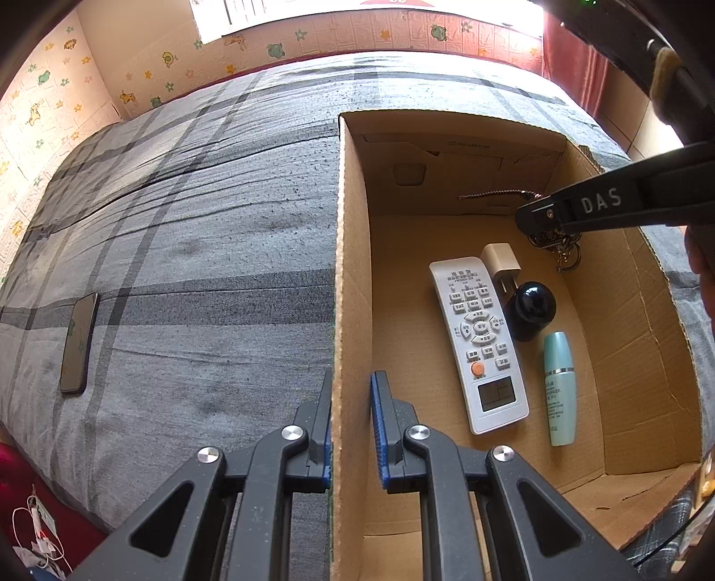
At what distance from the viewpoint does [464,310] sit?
187 millimetres

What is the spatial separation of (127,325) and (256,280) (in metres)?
0.176

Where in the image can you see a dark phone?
[79,344]

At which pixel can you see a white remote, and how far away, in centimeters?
(478, 340), 17.8 centimeters

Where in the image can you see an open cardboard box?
(353, 224)

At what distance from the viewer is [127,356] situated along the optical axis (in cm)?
22.1

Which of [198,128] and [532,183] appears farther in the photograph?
[198,128]

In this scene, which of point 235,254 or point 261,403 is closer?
point 261,403

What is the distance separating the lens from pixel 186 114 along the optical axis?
1.700ft

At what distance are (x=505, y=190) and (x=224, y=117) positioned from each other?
1.954 feet

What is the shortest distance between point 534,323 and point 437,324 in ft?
0.251

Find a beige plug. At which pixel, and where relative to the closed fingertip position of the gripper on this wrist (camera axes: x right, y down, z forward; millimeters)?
(501, 259), offset (121, -75, 68)

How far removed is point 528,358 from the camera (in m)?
0.187

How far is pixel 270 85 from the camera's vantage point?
1.655 feet

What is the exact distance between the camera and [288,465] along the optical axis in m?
0.070

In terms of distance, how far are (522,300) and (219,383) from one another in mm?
246

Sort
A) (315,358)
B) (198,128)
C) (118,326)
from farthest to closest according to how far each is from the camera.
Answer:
(198,128) → (118,326) → (315,358)

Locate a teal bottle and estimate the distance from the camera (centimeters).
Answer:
(559,385), 15.3 centimeters

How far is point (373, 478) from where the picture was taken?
0.521 ft

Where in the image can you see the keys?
(559, 250)

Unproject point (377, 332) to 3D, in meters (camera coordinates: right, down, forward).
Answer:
(0.019, 0.018, 0.208)

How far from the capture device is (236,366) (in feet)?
0.687

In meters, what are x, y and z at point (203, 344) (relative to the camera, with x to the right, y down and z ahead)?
(-0.135, 0.032, 0.221)
